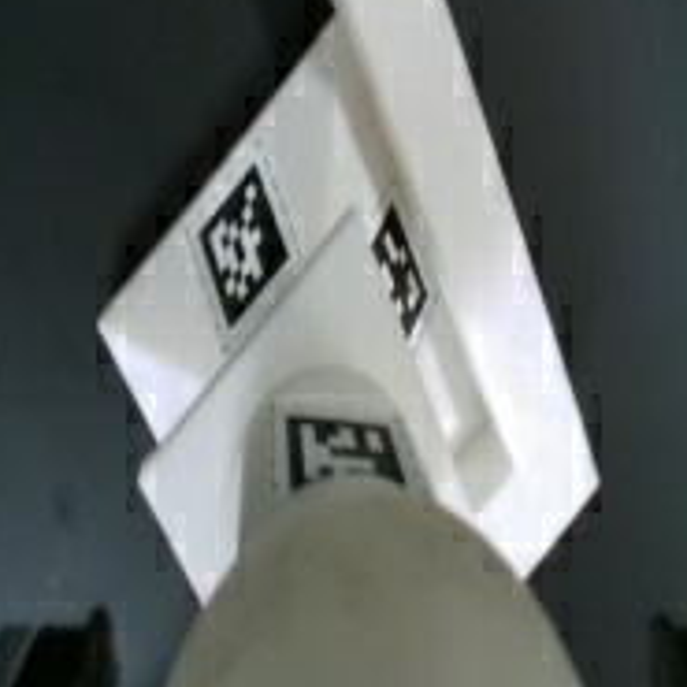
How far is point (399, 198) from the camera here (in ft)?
0.570

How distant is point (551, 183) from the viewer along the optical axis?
19.3 centimetres

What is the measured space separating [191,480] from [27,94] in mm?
90

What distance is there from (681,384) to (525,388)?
8.0 centimetres

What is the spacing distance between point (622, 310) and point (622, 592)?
0.064 m

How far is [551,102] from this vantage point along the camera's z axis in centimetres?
18.8

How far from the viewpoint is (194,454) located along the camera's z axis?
0.410 feet

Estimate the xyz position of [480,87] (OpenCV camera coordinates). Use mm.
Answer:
(43, -45, 184)

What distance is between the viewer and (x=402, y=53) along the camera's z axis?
149 millimetres

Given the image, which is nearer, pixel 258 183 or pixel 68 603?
pixel 258 183

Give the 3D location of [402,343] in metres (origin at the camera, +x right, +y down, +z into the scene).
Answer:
(0.013, 0.000, 0.128)

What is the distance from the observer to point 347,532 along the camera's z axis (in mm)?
66

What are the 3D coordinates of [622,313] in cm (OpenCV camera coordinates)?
(9.6, -0.6, 20.4)

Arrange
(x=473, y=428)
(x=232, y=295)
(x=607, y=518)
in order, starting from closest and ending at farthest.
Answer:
(x=232, y=295) → (x=473, y=428) → (x=607, y=518)

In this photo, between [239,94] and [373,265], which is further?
[239,94]

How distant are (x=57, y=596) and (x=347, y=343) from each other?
124 millimetres

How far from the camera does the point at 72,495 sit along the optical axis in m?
0.187

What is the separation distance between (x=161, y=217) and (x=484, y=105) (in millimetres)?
102

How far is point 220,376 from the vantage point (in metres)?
0.124

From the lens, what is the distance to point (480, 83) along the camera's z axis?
0.184 m

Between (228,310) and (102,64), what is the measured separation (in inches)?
2.13

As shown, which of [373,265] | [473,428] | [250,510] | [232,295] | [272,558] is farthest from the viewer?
[473,428]

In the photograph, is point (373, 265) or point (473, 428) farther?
point (473, 428)
